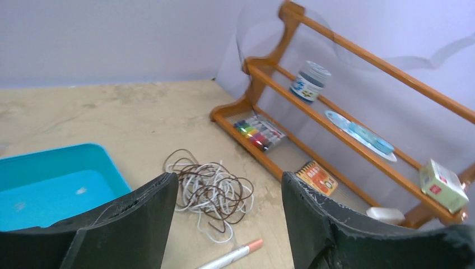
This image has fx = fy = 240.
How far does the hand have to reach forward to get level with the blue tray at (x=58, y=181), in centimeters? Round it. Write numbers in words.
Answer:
Nine centimetres.
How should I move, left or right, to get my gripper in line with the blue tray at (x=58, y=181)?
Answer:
Left.
